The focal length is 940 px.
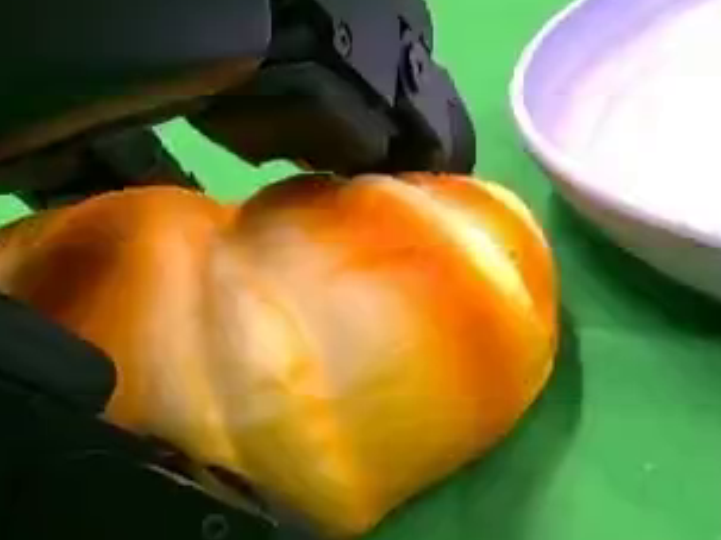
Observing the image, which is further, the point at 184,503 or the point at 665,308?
the point at 665,308

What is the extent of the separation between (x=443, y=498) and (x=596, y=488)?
22mm

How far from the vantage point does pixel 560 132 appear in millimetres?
210

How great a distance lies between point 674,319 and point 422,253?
0.184 ft

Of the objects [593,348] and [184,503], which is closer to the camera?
[184,503]

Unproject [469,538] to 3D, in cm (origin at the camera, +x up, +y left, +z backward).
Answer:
(-3.8, -1.5, -13.3)

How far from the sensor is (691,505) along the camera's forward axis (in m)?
0.128

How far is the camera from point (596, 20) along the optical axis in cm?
23.8

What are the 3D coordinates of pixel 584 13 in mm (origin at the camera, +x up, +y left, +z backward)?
(62, -54, -235)

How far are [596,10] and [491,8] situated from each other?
114mm

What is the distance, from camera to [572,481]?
0.451 feet

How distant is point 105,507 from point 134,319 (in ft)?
0.129

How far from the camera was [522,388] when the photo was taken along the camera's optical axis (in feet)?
0.452

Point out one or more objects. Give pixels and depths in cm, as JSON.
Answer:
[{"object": "bread", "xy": [301, 336], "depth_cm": 12.5}]

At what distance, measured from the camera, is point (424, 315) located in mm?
130

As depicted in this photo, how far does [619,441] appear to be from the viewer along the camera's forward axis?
142mm

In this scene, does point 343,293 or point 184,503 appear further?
point 343,293

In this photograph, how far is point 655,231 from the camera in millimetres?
148
